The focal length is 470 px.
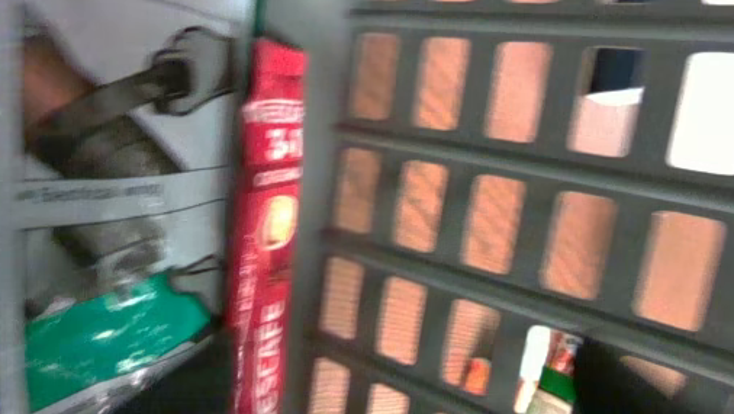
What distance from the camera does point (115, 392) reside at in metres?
0.123

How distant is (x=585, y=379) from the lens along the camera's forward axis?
7.9 centimetres

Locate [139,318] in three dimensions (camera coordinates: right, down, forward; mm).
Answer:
(-57, 28, 125)

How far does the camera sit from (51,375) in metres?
0.111

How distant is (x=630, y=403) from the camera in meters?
0.065

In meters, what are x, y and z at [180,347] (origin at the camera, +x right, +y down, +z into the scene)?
(-0.051, 0.039, 0.135)

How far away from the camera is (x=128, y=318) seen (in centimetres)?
12.2

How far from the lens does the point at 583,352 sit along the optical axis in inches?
3.20

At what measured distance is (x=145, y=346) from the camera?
127 mm

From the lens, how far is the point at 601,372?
74mm

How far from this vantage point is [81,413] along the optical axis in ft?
0.389
